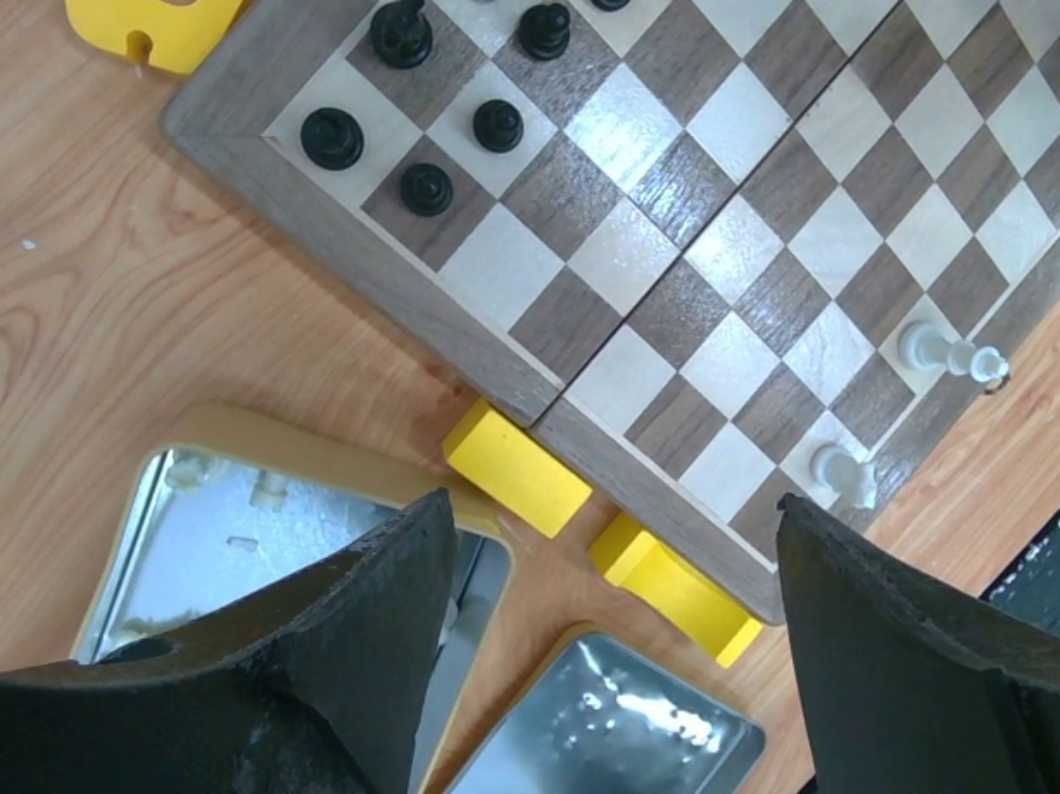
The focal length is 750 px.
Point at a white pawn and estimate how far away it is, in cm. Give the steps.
Position in the image: (927, 352)
Opposite edges: (900, 341), (1009, 365)
Size in the image = √((1009 − 900)² + (365 − 341)²) = 112 px
Real size ≈ 4.4 cm
Distance = focal length × real size / size in the image = 750 × 4.4 / 112 = 29.5 cm
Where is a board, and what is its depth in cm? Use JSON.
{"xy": [805, 173], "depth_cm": 27.0}
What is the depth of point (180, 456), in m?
0.225
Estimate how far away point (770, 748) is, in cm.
36.7
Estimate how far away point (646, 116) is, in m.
0.249
